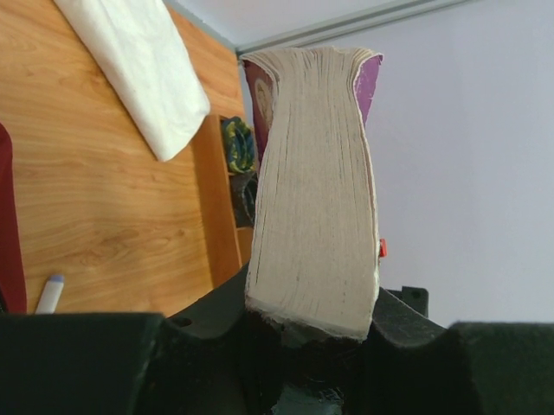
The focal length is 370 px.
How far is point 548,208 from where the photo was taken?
63.4 centimetres

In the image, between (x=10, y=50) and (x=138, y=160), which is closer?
(x=10, y=50)

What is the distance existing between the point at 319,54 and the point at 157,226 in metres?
0.412

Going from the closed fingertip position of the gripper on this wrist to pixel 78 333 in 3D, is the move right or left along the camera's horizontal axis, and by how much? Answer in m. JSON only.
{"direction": "left", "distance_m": 0.031}

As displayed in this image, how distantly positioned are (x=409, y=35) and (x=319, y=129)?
2.420 feet

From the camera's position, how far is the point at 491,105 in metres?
0.662

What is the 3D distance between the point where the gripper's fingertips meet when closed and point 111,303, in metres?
0.314

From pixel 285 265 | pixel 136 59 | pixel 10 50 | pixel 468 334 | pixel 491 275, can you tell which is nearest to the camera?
pixel 468 334

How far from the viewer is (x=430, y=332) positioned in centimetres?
6.8

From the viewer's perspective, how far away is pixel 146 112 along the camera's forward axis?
45.1cm

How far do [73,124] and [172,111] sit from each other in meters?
0.134

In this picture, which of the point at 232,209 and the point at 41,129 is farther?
the point at 232,209

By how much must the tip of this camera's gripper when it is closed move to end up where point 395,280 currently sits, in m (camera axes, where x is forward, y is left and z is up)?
(0.595, -0.229, -0.130)

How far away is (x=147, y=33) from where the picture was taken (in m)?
0.470

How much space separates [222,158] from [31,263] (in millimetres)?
286

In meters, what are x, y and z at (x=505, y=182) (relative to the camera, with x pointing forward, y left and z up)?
(0.659, -0.428, 0.046)

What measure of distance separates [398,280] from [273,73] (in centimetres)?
71.5

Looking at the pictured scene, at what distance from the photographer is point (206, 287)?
551mm

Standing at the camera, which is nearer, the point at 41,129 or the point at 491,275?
the point at 41,129

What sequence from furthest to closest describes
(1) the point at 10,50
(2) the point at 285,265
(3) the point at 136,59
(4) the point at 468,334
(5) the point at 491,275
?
1. (5) the point at 491,275
2. (3) the point at 136,59
3. (1) the point at 10,50
4. (2) the point at 285,265
5. (4) the point at 468,334

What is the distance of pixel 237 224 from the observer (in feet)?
1.872

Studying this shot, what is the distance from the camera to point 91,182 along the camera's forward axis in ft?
1.292

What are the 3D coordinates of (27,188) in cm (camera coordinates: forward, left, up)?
(33.2, 21.0, 1.6)

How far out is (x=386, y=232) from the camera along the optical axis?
745mm

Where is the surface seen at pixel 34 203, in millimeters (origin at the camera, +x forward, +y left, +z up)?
(335, 206, 3)

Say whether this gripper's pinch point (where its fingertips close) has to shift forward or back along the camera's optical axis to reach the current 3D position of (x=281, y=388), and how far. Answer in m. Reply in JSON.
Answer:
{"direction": "back", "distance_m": 0.061}

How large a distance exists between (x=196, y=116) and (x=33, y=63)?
0.214 meters
